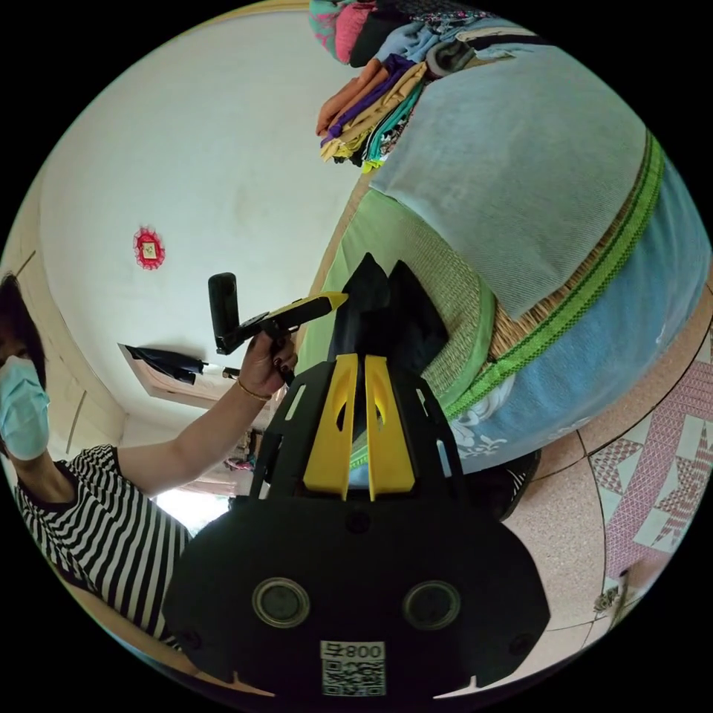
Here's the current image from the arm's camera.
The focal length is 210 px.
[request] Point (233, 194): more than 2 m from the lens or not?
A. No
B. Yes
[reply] A
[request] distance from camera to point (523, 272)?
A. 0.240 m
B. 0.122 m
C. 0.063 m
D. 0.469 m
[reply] B
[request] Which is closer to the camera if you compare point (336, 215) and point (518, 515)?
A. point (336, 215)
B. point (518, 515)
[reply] B
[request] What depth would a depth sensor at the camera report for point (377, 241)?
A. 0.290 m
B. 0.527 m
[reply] B
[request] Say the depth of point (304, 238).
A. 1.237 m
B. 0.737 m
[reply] A
